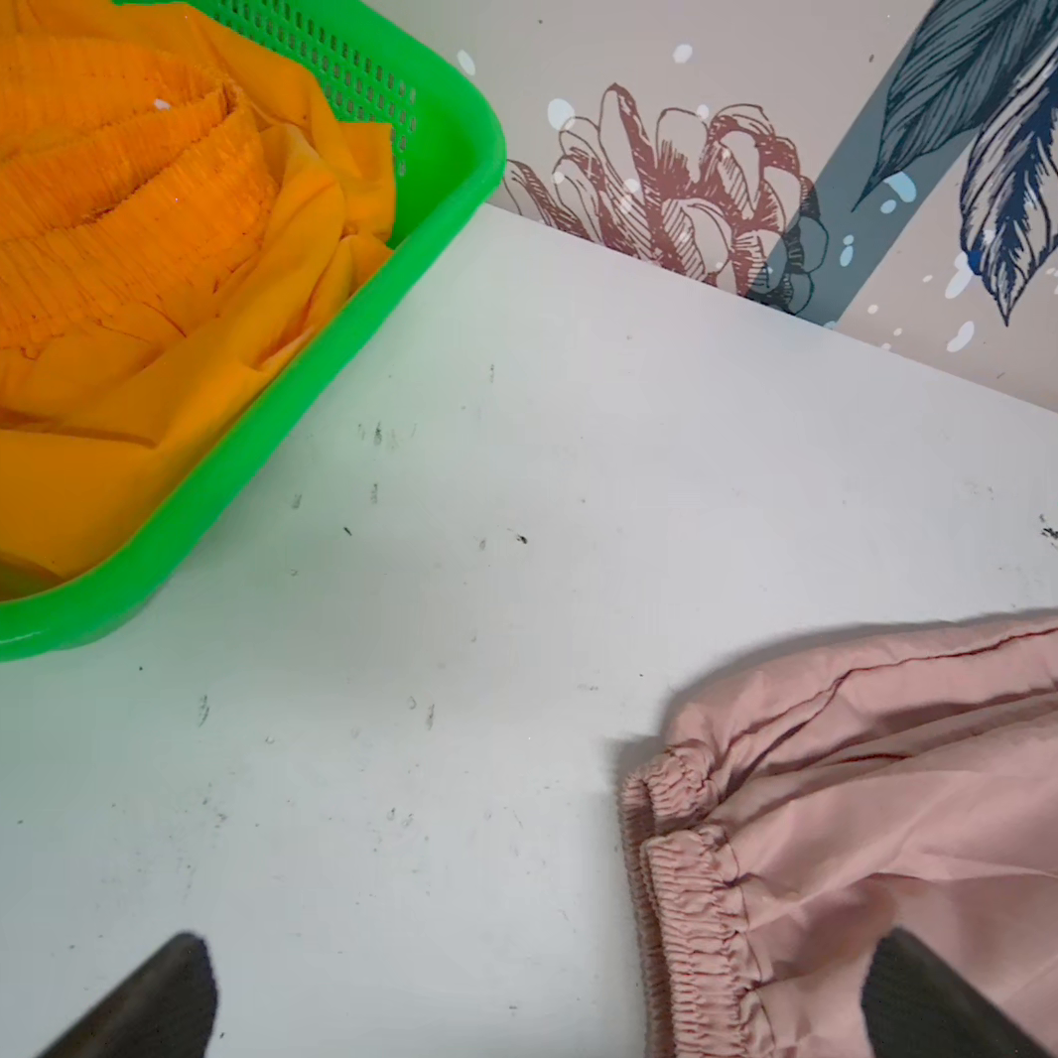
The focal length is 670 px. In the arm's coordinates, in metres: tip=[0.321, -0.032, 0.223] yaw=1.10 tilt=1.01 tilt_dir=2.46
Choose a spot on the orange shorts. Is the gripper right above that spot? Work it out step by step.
Orange shorts: at (52, 290)
Spot straight below the gripper: (361, 976)
Offset right in the picture ~ -0.168 m
Offset up in the picture ~ 0.246 m
Picture right, in the arm's axes = (cos(yaw), sin(yaw)) = (cos(1.10), sin(1.10)) = (0.454, 0.891)
Picture up, in the arm's axes = (-sin(yaw), cos(yaw)) = (-0.891, 0.454)
Move = offset right * picture right + offset up * picture up = -0.168 * (0.454, 0.891) + 0.246 * (-0.891, 0.454) = (-0.295, -0.038) m
Target = tip + move = (0.321, -0.032) + (-0.295, -0.038) = (0.026, -0.070) m
Length of the move = sqrt((-0.295)**2 + (-0.038)**2) = 0.297 m
Lined up (within 0.02 m)? 0.297 >= 0.02, so no
